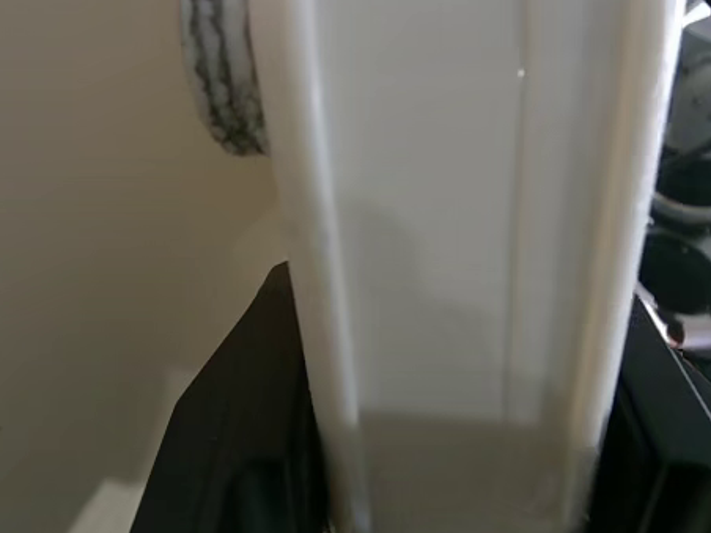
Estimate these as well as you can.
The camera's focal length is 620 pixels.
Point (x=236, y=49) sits 5.7 cm from the camera.
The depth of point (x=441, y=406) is 6.0 cm.
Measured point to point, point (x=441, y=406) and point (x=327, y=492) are 1.8 cm apart.
